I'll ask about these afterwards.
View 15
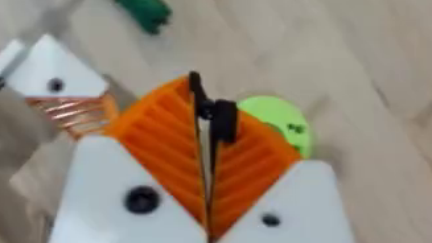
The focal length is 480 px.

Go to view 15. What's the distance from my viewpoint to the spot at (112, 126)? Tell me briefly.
Maybe 169 mm.

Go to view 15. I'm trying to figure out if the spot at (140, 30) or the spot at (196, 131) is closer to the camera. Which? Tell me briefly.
Closer: the spot at (196, 131)

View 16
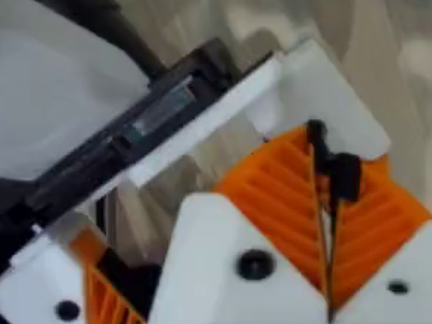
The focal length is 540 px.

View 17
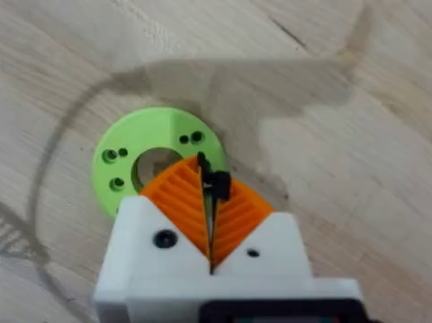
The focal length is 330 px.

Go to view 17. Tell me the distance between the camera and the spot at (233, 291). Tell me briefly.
It's about 105 mm away.

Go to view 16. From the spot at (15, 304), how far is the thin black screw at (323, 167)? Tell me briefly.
About 147 mm.

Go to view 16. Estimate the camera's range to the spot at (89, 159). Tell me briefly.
209 mm or so.

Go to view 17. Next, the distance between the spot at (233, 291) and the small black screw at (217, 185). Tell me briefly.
I get 81 mm.

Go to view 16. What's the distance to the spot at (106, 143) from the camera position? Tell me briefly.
I'd say 206 mm.

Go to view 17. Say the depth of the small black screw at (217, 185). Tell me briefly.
About 181 mm from the camera.

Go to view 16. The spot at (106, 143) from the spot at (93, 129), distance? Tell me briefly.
They're about 8 mm apart.

